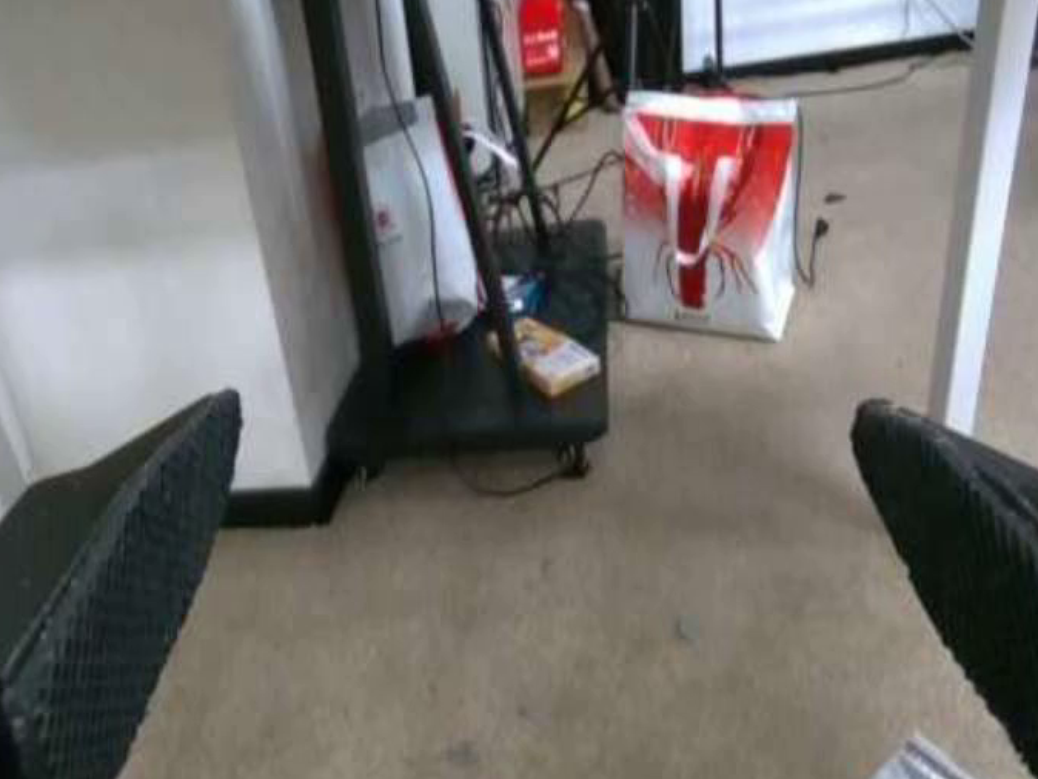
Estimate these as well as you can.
- width (the red-and-white bag at (710, 159)): 0.9 feet
